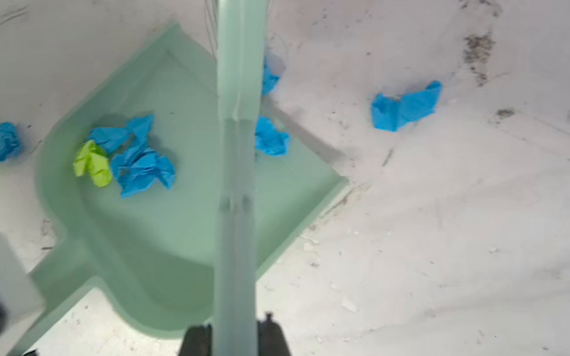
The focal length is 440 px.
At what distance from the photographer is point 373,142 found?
264mm

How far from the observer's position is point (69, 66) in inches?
11.11

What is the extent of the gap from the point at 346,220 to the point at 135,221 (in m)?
0.126

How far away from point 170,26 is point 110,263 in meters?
0.139

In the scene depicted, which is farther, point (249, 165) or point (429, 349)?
point (429, 349)

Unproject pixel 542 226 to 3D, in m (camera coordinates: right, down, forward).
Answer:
(0.132, 0.020, 0.257)

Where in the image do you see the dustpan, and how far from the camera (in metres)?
(153, 246), 0.269 metres

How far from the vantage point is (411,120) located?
258 mm

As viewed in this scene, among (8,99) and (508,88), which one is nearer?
(508,88)

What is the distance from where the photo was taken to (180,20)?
272 mm

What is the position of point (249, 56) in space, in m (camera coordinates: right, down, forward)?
(-0.007, -0.023, 0.085)

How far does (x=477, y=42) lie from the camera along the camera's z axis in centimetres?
25.5

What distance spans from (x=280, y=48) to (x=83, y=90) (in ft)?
0.450

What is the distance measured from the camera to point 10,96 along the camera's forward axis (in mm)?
288

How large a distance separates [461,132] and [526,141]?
32 mm

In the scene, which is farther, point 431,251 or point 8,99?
point 8,99

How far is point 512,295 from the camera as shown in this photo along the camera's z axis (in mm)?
261

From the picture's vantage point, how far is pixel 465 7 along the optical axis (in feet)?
0.835
